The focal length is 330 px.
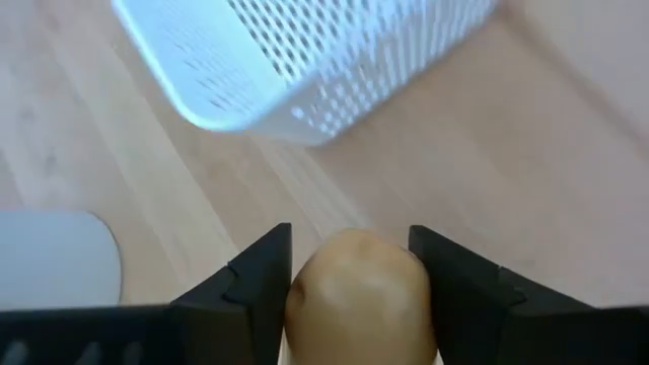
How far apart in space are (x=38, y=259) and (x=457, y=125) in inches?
9.57

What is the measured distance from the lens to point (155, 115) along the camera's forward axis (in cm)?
23.2

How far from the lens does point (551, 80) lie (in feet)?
0.509

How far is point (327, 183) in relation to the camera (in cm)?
18.7

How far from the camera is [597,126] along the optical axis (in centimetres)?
14.8

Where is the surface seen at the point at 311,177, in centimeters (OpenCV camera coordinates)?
(-0.9, -0.5, 19.0)

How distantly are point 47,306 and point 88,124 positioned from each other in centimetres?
13.8

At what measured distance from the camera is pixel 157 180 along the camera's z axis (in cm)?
22.6

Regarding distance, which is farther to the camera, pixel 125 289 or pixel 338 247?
pixel 125 289

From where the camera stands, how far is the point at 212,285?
0.067 meters

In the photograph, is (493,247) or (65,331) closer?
(65,331)

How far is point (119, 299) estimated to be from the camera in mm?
226

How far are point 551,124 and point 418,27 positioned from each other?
0.272 ft

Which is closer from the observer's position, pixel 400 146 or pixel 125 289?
pixel 400 146

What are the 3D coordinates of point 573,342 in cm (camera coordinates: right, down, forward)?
(3.5, 2.2, 4.6)

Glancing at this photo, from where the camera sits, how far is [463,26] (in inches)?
6.15

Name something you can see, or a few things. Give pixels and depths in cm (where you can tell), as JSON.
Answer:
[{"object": "white mesh tupperware", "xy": [303, 61]}, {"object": "tan oval fruit", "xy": [357, 297], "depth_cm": 8.4}]

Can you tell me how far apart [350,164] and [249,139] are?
0.067 meters
